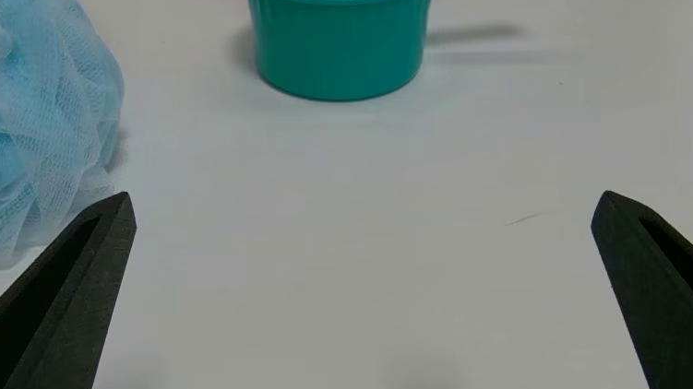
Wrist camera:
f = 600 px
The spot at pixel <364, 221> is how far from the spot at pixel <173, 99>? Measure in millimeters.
155 millimetres

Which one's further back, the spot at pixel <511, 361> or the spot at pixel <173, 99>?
the spot at pixel <173, 99>

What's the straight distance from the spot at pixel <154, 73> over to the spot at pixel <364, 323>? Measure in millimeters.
236 millimetres

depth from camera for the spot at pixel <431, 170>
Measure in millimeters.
306 millimetres

